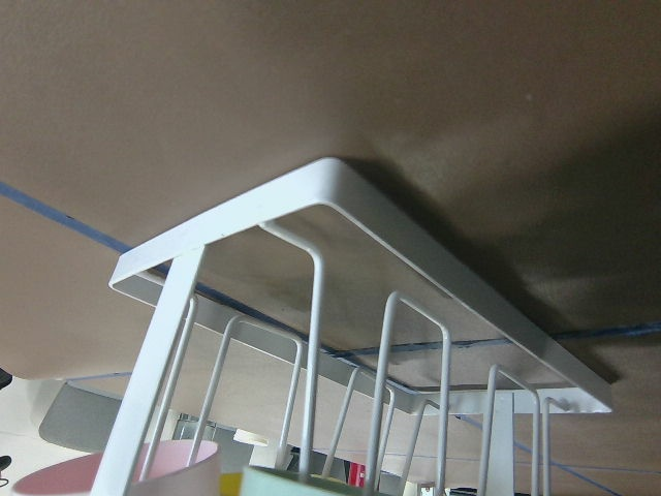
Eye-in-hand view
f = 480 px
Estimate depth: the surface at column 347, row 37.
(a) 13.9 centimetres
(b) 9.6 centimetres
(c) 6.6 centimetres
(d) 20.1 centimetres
b

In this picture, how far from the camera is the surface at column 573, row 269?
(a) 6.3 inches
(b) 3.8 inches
a

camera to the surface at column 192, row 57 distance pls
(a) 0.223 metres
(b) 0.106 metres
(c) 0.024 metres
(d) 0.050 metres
b

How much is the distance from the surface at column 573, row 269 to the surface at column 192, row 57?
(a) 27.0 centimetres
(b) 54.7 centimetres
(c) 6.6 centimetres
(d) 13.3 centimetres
d

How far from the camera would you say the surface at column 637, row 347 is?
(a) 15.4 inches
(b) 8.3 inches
b

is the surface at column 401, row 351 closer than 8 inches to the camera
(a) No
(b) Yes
a

